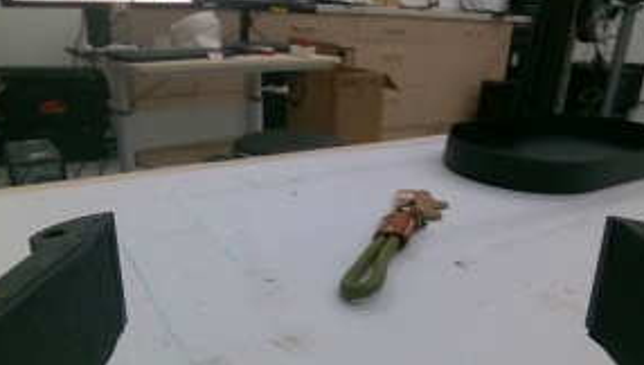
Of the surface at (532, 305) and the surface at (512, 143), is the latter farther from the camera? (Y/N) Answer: Y
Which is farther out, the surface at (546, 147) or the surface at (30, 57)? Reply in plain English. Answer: The surface at (30, 57) is more distant.
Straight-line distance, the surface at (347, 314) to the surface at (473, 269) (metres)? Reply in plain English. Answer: 0.093m or so.
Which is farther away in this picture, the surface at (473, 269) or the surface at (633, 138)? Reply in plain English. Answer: the surface at (633, 138)
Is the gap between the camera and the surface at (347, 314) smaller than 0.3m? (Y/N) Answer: Y
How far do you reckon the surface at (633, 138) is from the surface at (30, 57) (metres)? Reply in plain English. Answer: The distance is about 2.773m.
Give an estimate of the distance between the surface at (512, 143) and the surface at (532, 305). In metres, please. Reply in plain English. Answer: roughly 0.378m
